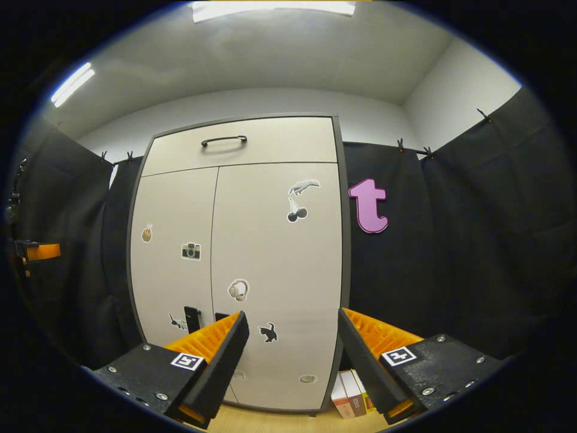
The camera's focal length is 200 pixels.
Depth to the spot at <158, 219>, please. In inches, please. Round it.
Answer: 14
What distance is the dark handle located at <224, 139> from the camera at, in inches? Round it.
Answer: 16
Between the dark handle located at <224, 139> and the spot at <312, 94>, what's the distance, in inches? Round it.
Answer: 68
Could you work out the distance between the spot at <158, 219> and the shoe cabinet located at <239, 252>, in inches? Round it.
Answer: 9
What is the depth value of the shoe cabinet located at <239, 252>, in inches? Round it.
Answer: 13
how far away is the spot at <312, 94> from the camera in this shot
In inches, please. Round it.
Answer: 62
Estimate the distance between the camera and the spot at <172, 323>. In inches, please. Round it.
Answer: 12
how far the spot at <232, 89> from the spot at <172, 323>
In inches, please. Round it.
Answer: 91
